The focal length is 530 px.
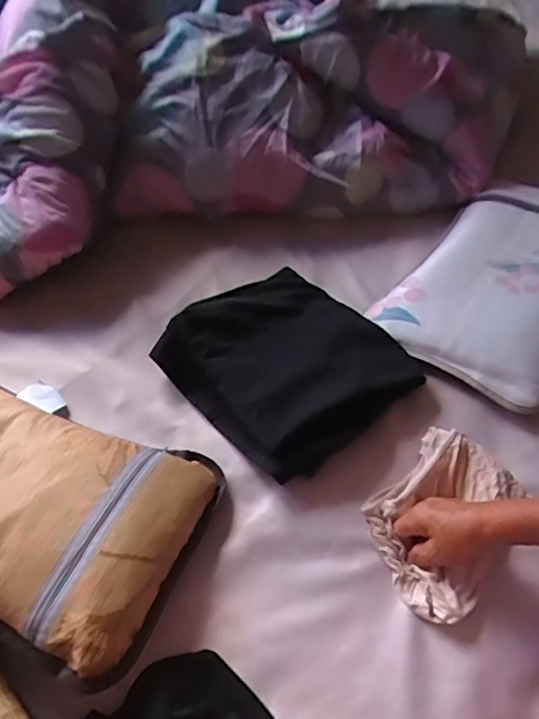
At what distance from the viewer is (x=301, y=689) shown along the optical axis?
48.0 cm

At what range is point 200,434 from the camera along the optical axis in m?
0.661

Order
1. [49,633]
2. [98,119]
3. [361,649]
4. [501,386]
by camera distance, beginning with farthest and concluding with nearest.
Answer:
[98,119]
[501,386]
[361,649]
[49,633]

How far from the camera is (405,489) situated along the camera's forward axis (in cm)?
58.3

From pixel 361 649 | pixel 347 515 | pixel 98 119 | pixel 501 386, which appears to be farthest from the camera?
pixel 98 119

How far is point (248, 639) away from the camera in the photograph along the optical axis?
0.512 m

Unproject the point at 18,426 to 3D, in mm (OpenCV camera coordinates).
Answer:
(-282, 76, 600)

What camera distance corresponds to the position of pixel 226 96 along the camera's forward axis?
0.865m

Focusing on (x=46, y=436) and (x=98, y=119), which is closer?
(x=46, y=436)

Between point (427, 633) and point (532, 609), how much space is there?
11.2 centimetres

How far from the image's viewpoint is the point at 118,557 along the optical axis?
0.482m

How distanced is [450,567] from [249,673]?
8.60 inches

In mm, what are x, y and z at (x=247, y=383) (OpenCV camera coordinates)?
(-27, 29, 652)

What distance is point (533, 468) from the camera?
620 mm

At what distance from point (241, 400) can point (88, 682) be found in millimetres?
322

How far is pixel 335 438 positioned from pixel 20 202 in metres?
0.567

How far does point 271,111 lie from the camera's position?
0.877 m

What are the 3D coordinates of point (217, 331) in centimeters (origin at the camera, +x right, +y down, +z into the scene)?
(-6.5, -3.6, 67.8)

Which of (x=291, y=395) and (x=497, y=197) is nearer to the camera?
(x=291, y=395)

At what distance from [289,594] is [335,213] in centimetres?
61.1

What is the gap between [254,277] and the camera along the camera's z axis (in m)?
0.865

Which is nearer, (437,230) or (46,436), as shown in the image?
(46,436)

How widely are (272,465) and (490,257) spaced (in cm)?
44.6
